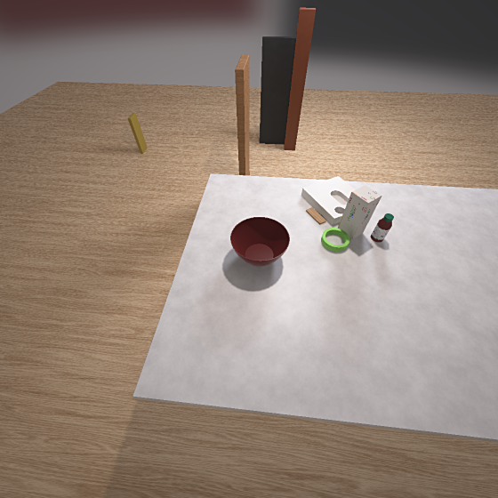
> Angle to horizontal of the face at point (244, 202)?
0 deg
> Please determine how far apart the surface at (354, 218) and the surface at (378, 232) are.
111 millimetres
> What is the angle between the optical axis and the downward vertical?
40 deg
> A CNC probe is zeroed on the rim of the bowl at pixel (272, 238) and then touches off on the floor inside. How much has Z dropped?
92 millimetres
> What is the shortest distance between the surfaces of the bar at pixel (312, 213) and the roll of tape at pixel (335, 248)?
47 millimetres
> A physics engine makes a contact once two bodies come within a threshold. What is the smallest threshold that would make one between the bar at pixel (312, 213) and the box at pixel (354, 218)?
53 millimetres
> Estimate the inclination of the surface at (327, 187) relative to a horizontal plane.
1 deg
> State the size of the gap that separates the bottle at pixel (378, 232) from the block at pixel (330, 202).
106 millimetres
